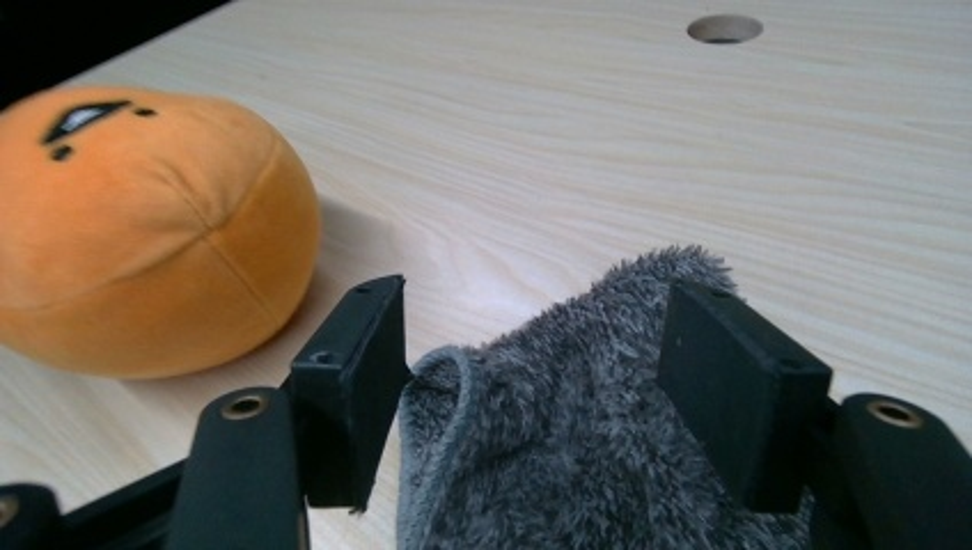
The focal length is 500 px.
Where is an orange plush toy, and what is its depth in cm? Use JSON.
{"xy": [159, 211], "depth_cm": 15.1}
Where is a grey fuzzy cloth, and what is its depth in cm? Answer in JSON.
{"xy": [555, 461], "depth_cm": 14.5}
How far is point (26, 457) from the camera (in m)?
0.205
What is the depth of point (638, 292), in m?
0.160
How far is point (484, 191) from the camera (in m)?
0.271
